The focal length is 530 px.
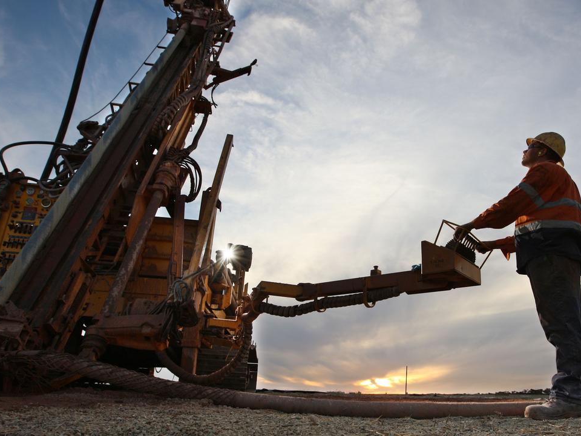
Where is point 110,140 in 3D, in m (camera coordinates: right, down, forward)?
(-2.32, -1.00, 7.00)

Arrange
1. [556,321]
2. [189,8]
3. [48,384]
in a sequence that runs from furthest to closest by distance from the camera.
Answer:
[189,8] > [48,384] > [556,321]

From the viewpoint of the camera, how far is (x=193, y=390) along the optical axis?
424 cm

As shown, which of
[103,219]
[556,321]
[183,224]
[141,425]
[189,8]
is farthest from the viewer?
[189,8]

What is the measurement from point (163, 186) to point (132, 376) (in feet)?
11.9

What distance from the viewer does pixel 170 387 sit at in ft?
14.1

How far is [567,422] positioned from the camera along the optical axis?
9.97ft

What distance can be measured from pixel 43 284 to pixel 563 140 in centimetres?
491

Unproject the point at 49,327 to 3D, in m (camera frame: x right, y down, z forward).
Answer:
(-2.24, 1.02, 5.07)

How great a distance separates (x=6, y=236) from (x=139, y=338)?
3422mm

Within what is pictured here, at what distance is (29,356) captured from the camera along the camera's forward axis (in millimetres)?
4107

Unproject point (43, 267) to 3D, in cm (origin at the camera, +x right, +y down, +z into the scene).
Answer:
(-246, 49, 543)

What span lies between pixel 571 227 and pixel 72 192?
509 centimetres

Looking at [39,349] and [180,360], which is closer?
[39,349]

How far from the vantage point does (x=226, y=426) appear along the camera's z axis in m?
2.90

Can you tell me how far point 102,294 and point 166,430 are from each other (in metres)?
4.54

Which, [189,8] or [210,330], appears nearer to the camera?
[210,330]

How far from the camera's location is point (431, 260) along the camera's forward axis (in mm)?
4351

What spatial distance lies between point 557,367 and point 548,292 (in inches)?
20.2

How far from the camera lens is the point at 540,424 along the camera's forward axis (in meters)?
3.05

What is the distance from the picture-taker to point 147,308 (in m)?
4.92

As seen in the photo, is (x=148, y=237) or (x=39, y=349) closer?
(x=39, y=349)

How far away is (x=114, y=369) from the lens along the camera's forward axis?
4.27 metres
